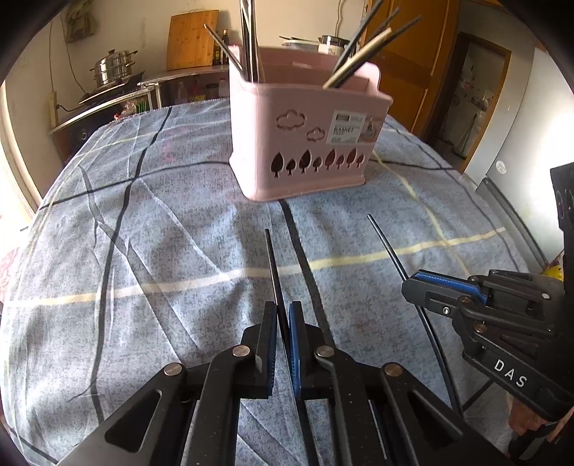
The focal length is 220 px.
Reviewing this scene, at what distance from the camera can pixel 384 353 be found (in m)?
0.129

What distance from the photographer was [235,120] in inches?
7.27

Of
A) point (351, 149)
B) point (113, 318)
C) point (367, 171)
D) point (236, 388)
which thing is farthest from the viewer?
point (367, 171)

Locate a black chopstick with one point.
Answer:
(273, 265)

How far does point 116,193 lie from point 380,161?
0.353 m

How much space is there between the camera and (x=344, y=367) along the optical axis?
6.9cm

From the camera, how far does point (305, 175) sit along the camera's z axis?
0.678ft

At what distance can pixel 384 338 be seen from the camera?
13.5 centimetres

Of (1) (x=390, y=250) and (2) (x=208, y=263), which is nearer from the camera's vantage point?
(2) (x=208, y=263)

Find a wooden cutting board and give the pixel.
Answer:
(192, 40)

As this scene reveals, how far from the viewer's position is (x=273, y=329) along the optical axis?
0.095 meters

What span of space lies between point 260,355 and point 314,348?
2.2 centimetres

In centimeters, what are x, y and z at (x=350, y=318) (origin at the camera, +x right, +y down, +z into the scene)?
(4.6, 4.7, 14.3)

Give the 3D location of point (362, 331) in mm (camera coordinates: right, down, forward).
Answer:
(53, 55, 137)

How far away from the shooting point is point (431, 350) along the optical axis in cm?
12.9

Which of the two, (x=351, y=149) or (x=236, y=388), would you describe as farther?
(x=351, y=149)

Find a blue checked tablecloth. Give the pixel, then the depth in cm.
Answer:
(143,251), 15.4 cm

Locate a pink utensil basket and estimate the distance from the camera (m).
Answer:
(305,143), 0.176 m

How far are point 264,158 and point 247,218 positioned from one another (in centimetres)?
5.3

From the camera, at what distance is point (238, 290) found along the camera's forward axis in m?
0.146

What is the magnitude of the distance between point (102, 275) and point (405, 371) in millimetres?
210

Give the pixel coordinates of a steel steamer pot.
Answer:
[112, 68]
